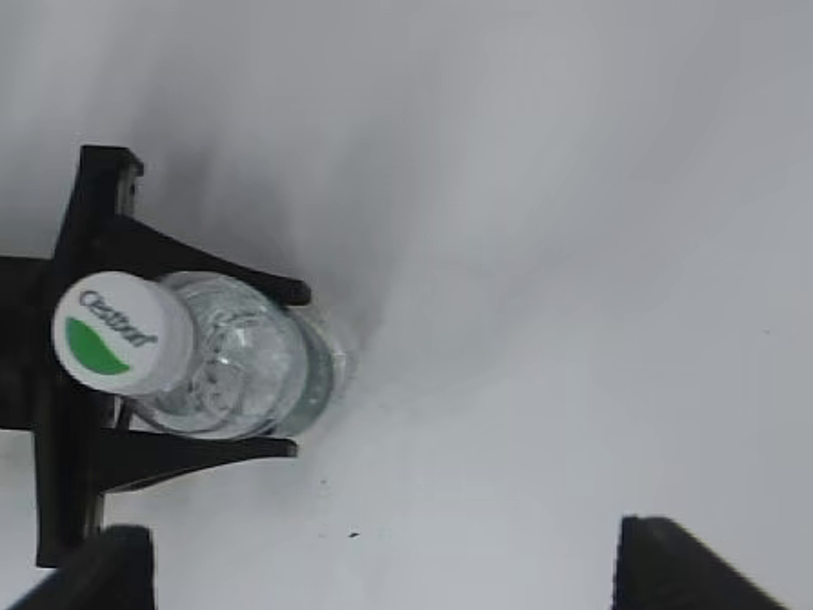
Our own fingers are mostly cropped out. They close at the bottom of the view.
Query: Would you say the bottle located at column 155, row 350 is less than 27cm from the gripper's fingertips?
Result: yep
